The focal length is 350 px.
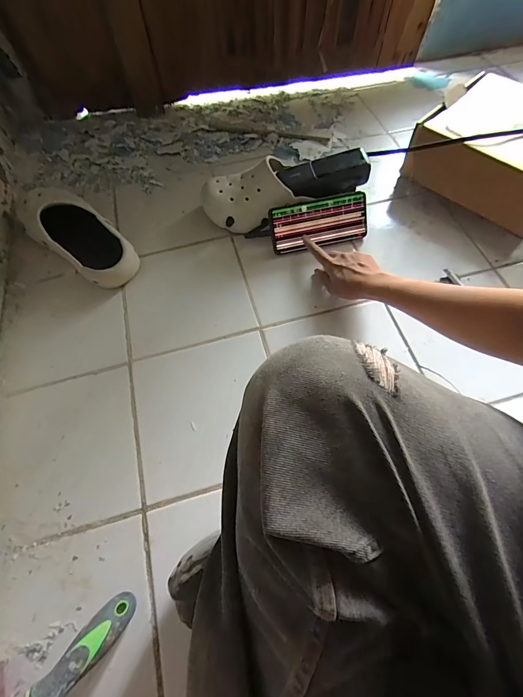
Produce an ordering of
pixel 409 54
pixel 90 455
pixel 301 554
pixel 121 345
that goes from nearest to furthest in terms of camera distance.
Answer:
pixel 301 554 → pixel 90 455 → pixel 121 345 → pixel 409 54

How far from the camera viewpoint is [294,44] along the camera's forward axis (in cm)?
76.3

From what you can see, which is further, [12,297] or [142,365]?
[12,297]

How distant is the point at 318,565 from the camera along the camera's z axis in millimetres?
227

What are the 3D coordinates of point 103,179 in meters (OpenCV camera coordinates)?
(-0.324, -0.351, 0.702)

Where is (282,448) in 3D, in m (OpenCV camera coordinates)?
(0.014, 0.066, 0.235)

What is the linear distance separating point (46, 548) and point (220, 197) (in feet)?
1.81

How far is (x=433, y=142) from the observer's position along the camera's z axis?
571 millimetres

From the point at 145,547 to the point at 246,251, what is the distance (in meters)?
0.45

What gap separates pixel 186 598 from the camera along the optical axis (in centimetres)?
31.3

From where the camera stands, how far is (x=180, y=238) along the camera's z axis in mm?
622

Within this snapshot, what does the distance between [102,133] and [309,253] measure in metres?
0.57

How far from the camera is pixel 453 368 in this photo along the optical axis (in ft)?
1.61

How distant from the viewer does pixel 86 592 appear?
0.40 metres

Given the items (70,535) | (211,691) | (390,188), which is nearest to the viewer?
(211,691)

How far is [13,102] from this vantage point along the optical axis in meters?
0.72

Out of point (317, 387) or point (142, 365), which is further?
point (142, 365)

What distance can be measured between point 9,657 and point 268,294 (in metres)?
0.53

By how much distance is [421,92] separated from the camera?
83.9cm

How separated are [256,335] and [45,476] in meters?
0.34

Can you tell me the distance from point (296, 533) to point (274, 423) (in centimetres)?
6.8

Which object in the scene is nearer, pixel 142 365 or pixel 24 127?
pixel 142 365

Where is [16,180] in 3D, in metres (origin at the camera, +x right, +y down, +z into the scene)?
(-0.498, -0.344, 0.694)
